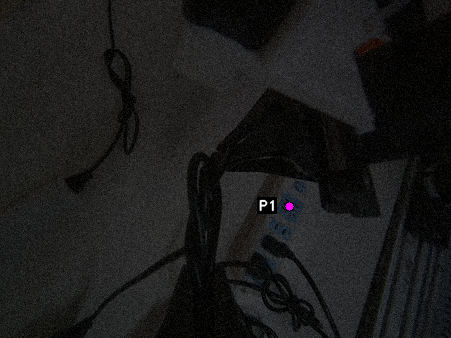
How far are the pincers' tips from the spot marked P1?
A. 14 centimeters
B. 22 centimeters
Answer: B
